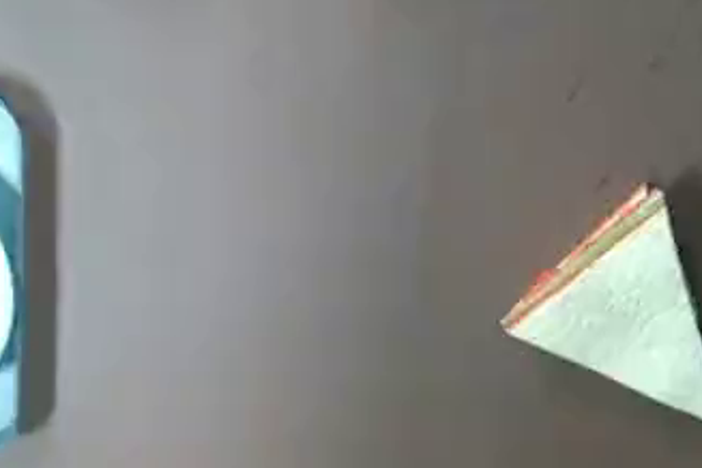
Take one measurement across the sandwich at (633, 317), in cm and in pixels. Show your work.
Actual size ≈ 9.4 cm
Endpoints: (606, 377), (672, 232)
Size in the image = √((672 - 606)² + (377 - 232)²) = 159 px
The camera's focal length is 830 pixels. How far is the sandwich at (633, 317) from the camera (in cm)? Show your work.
Depth = focal length · actual size / size in the image = 830 · 9.4 / 159 = 49.1 cm
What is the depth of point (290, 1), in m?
0.481
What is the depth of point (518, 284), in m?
0.534
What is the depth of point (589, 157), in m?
0.506
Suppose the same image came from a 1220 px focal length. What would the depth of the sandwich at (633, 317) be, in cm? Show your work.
Depth = focal length · actual size / size in the image = 1220 · 9.4 / 159 = 72.1 cm
